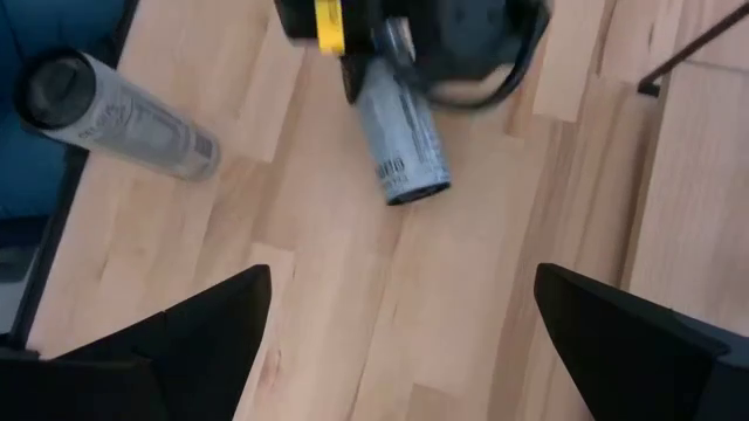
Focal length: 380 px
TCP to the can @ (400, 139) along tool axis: 19cm
